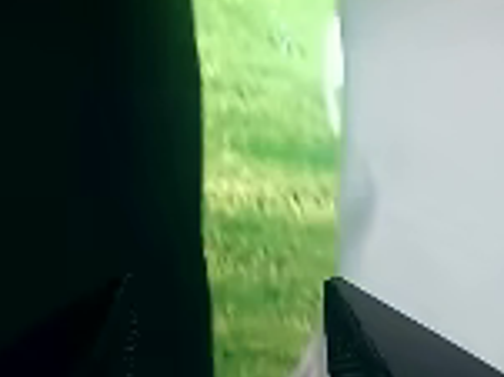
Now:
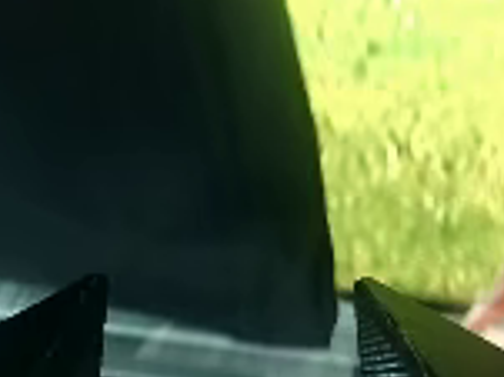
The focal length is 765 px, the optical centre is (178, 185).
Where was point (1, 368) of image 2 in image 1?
on the gripper
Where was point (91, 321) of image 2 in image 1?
on the gripper
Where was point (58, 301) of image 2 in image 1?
on the gripper
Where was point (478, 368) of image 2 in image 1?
on the gripper
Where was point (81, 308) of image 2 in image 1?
on the gripper
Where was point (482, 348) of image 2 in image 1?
on the gripper
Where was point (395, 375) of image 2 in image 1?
on the gripper
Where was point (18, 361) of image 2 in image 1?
on the gripper
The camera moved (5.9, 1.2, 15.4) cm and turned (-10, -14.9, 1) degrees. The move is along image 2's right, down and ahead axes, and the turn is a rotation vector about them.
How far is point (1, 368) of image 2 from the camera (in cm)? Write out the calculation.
Match in image 1: it moves with the camera, so can't triangulate
Depth by eye ≈ 11.5 cm
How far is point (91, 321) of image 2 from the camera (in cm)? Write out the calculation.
Match in image 1: it moves with the camera, so can't triangulate
Depth by eye ≈ 15.5 cm
